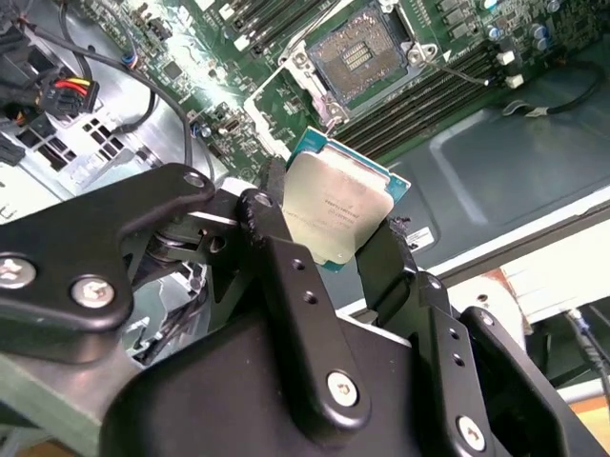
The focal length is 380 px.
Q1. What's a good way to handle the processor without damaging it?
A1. Hold it gently by its edges and avoid touching the contacts underneath.

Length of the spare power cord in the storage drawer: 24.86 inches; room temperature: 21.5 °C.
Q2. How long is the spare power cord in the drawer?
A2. 24.86 inches

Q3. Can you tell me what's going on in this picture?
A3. A black robotic gripper is holding a computer processor above an open computer chassis with a green circuit board and an exposed socket.

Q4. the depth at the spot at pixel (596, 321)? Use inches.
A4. 17.3

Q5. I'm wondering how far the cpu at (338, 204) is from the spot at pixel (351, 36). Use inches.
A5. 7.1

